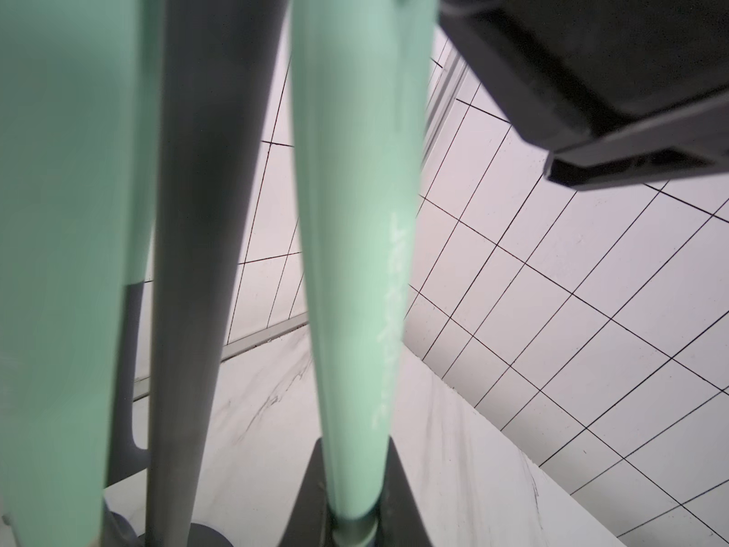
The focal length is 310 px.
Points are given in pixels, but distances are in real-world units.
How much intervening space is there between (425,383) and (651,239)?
1.250 feet

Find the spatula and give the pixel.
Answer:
[350,284]

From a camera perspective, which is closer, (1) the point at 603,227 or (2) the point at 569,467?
(1) the point at 603,227

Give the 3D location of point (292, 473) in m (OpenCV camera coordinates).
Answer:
(-0.085, 0.220, 0.356)

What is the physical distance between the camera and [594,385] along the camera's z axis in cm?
48.7

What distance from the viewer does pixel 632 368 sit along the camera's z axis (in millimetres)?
456

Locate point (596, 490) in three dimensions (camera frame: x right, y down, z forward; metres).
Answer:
(0.376, 0.332, 0.513)

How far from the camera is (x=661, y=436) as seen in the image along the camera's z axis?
0.452 m

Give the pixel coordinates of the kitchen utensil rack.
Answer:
(195, 284)

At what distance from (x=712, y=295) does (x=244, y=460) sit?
1.956 ft

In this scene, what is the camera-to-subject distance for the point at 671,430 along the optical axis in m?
0.444

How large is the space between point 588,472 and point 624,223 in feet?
1.247

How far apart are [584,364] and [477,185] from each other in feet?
1.022

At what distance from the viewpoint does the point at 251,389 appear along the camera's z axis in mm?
416

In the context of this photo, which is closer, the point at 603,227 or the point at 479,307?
the point at 603,227

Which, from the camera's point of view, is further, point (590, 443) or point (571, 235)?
point (590, 443)

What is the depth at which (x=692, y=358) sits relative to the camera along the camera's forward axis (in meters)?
0.418

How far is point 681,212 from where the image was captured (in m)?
0.398

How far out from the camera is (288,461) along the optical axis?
1.194ft
